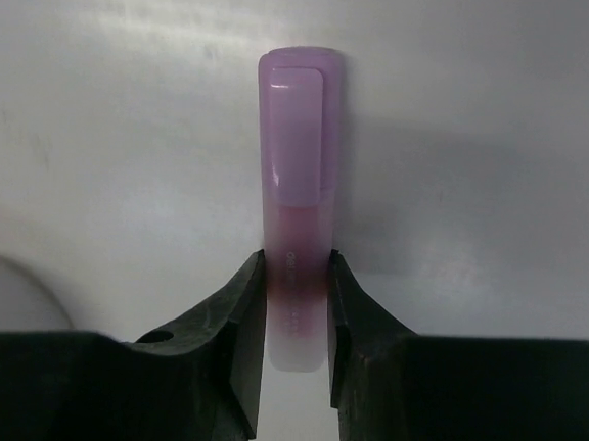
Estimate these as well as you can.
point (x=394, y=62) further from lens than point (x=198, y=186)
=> No
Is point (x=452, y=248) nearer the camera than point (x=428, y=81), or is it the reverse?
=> Point (x=428, y=81)
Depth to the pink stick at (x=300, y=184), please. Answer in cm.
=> 13 centimetres
